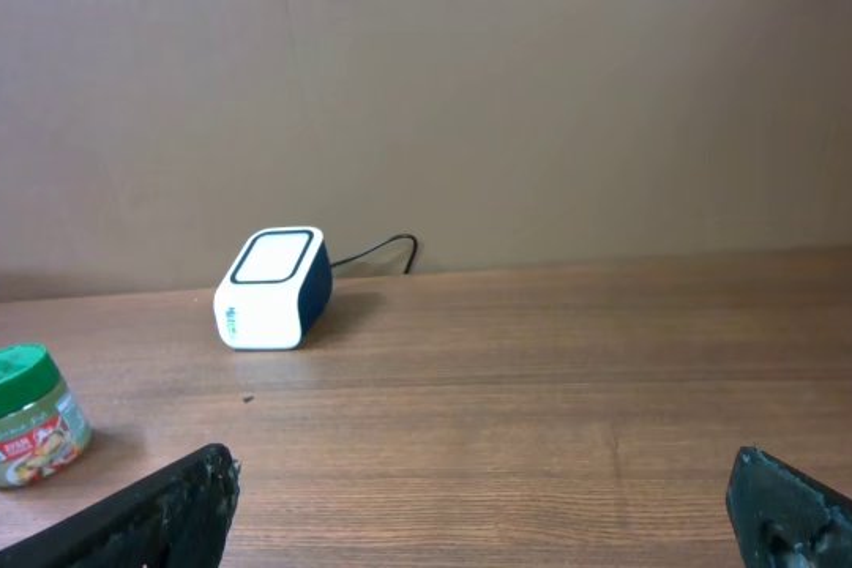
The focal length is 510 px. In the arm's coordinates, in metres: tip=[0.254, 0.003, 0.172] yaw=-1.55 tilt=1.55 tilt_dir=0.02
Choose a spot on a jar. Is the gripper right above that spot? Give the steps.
Jar: pixel (37, 433)
Where the gripper would land: below the image
Error right in the image ≈ -0.329 m
Error up in the image ≈ 0.202 m
Image right, in the arm's axes = (cos(yaw), sin(yaw)) = (cos(-1.55), sin(-1.55)) = (0.021, -1.000)
Image up, in the arm's axes = (-sin(yaw), cos(yaw)) = (1.000, 0.021)
Move = error right * image right + error up * image up = -0.329 * (0.021, -1.000) + 0.202 * (1.000, 0.021) = (0.195, 0.333) m
Goal = tip + move = (0.254, 0.003) + (0.195, 0.333) = (0.449, 0.336) m
Length of the move = sqrt(0.195^2 + 0.333^2) = 0.386 m
Lined up (within 0.02 m)? 0.386 >= 0.02, so no
